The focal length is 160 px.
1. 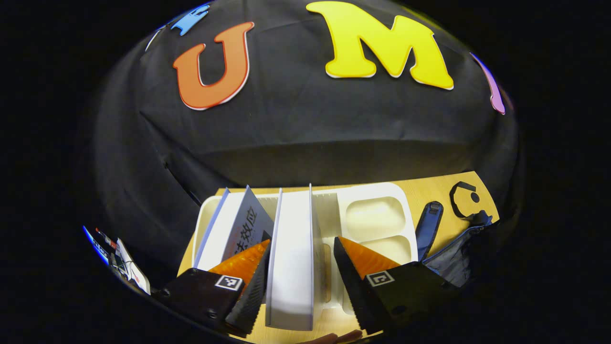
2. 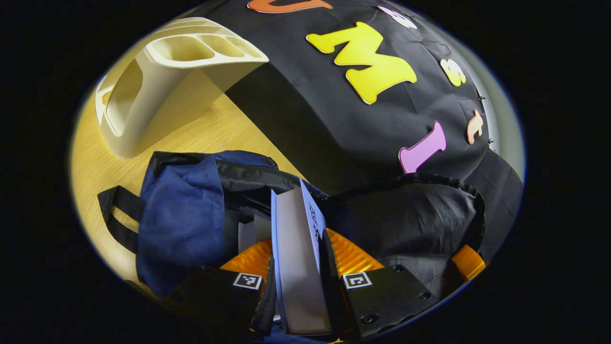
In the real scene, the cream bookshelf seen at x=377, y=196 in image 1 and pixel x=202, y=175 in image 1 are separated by 667 mm, point to point.
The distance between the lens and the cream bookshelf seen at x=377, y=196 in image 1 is 203 mm.
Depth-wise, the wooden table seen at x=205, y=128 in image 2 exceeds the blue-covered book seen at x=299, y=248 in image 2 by 145 mm.
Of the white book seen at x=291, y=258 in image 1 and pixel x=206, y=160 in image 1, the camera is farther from pixel x=206, y=160 in image 1.
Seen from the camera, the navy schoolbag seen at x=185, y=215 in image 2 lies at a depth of 113 mm.
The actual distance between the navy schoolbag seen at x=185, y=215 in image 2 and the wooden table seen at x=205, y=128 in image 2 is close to 224 mm.
